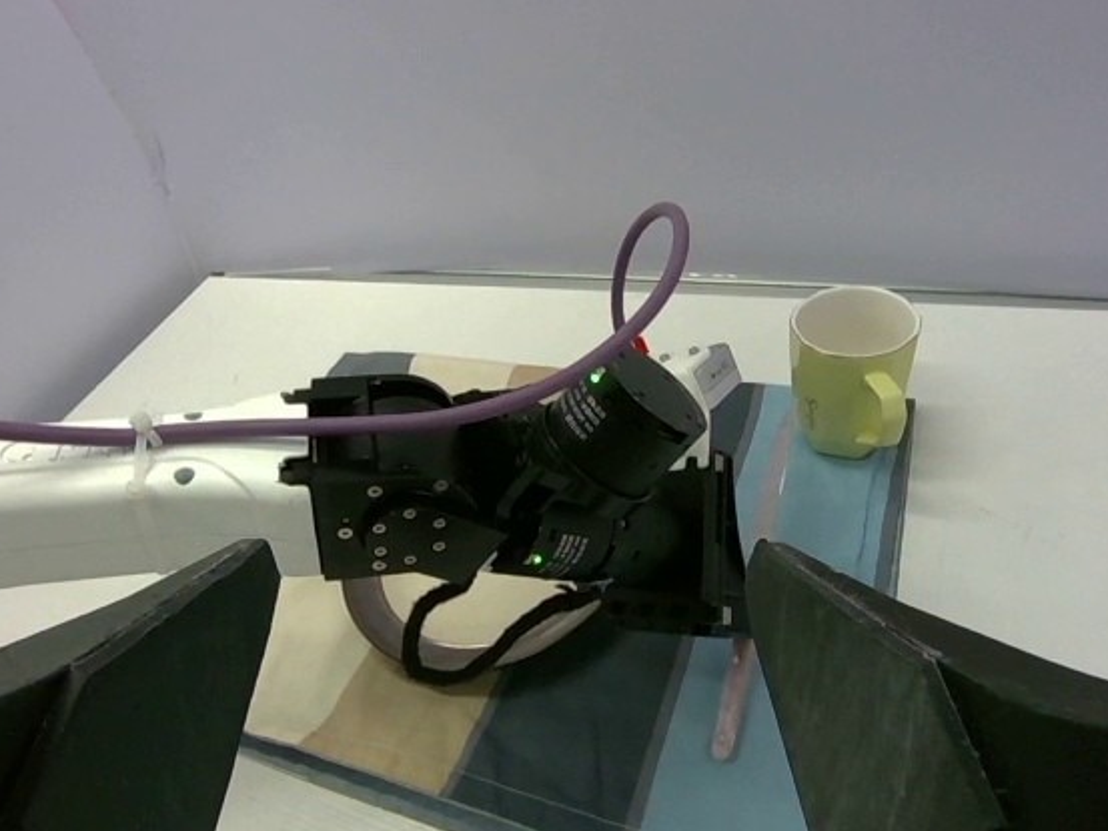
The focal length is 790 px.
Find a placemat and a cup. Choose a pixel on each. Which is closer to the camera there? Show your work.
Placemat: pixel (568, 757), depth ~ 47.7 cm
Cup: pixel (854, 335), depth ~ 56.4 cm
Depths: 47.7 < 56.4
Answer: placemat
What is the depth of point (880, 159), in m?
0.670
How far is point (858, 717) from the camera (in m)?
0.099
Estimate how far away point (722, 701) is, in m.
0.480
